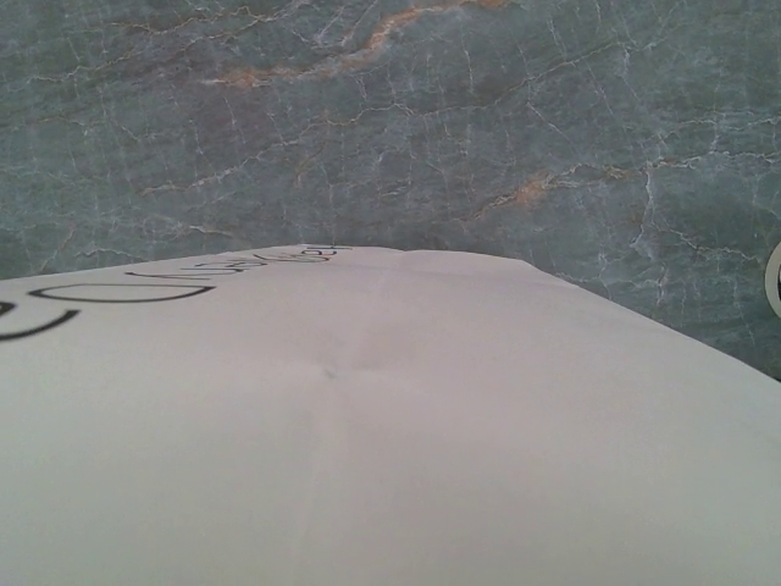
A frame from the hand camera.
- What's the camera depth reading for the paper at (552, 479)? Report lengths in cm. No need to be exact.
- 6 cm.
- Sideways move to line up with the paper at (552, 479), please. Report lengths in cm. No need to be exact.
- Right: 2 cm.
